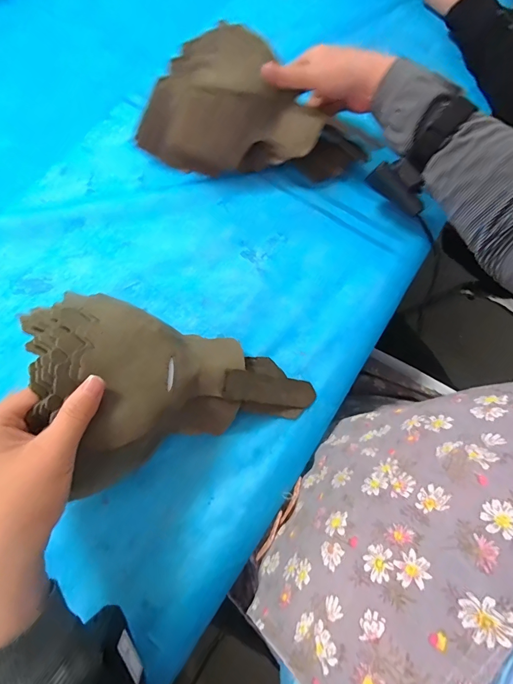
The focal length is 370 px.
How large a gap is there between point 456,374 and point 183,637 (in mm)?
1168

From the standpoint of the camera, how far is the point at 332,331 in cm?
39.1

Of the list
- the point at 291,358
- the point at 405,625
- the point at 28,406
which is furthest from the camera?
the point at 291,358

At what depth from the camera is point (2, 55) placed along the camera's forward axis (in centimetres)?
51.3

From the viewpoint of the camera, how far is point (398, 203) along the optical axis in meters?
0.41

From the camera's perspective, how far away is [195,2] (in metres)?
0.58

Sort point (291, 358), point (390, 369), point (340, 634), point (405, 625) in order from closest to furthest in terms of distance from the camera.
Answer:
1. point (405, 625)
2. point (340, 634)
3. point (291, 358)
4. point (390, 369)

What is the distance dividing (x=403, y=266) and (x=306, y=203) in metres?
0.14

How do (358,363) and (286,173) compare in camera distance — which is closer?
(358,363)

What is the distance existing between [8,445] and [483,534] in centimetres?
27.9

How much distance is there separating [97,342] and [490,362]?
1.23 m

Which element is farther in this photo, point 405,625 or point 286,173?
point 286,173

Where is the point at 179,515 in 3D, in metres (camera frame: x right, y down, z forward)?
(-0.070, 0.159, 0.341)

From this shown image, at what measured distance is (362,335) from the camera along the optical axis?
1.289 feet

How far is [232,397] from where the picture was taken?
332mm

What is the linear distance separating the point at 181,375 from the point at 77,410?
0.08 metres

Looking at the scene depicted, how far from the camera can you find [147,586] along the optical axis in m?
0.32

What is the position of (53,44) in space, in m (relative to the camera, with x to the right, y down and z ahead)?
(-0.291, -0.426, 0.516)

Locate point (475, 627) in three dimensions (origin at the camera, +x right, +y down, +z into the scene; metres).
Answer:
(0.095, 0.124, 0.162)

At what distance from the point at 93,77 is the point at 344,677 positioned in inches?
26.83

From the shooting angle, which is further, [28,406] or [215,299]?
[215,299]

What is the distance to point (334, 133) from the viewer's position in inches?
16.75

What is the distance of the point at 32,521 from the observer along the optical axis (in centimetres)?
21.8
